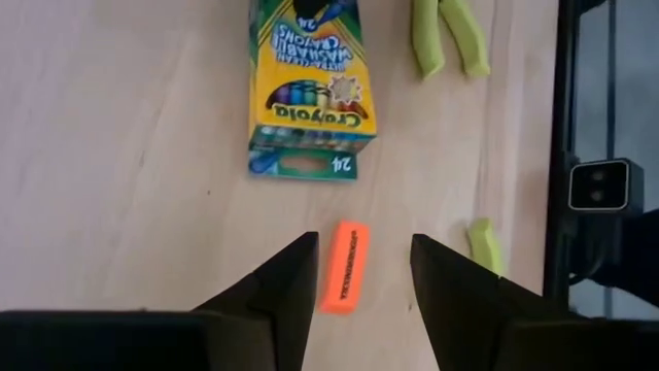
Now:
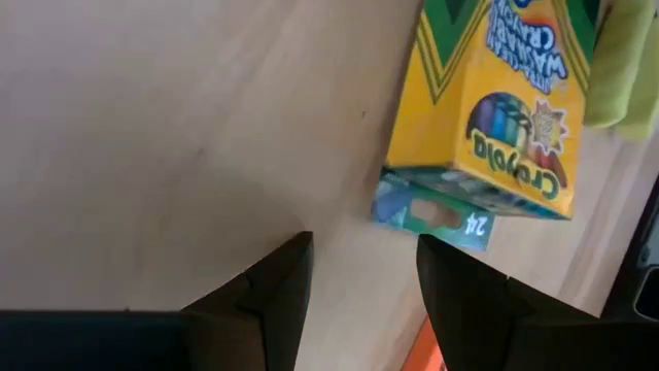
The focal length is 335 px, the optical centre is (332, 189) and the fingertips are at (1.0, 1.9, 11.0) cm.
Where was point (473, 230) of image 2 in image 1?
[340, 168]
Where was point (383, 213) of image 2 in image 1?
[258, 168]
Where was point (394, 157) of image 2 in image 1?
[251, 134]
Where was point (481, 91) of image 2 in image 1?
[276, 83]
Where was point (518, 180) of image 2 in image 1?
[323, 122]
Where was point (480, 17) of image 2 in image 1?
[259, 47]
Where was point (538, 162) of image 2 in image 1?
[341, 109]
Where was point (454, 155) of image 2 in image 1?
[257, 119]
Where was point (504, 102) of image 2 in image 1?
[299, 84]
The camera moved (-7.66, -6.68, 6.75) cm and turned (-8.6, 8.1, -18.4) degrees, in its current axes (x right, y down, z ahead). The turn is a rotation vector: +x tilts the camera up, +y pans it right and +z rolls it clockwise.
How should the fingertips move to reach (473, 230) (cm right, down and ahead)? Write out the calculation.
In image 1: (340, 168)
Lens distortion: small
Without the rotation = (340, 168) rotated by (8.6, -8.1, 18.4) degrees = (307, 113)
Shift in x = 307 - 473 = -166 px
Pixels from centre = 307 - 332 = -25 px
Depth = (focal length * move right - pixels from centre * move ahead) / shift = (335 * (-7.66) - (-25) * 6.75) / (-166) = (-2566.1 - (-168.75)) / (-166) = -2397.35 / (-166) = 14.4 cm
Right of the camera = (x - centre x) * depth / focal length = (473 - 332) * 14.4 / 335 = 6.1 cm
Down from the camera = (y - centre y) * depth / focal length = (230 - 189) * 14.4 / 335 = 1.8 cm
From the fingertips = (right, down, depth) - fingertips = (6.1, 1.8, 14.4) - (1.0, 1.9, 11.0) = (5.1, -0.1, 3.4) cm
Between the fingers? no
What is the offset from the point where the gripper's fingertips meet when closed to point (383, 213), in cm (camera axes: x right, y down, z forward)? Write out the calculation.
In image 1: (258, 168)
Lens distortion: small
Without the rotation = (258, 168) rotated by (8.6, -8.1, 18.4) degrees = (224, 83)
Shift in x = 224 - 383 = -159 px
Pixels from centre = 224 - 332 = -108 px
Depth = (focal length * move right - pixels from centre * move ahead) / shift = (335 * (-7.66) - (-108) * 6.75) / (-159) = (-2566.1 - (-729)) / (-159) = -1837.1 / (-159) = 11.6 cm
Right of the camera = (x - centre x) * depth / focal length = (383 - 332) * 11.6 / 335 = 1.8 cm
Down from the camera = (y - centre y) * depth / focal length = (213 - 189) * 11.6 / 335 = 0.8 cm
From the fingertips = (right, down, depth) - fingertips = (1.8, 0.8, 11.6) - (1.0, 1.9, 11.0) = (0.8, -1.1, 0.6) cm
Between the fingers? maybe
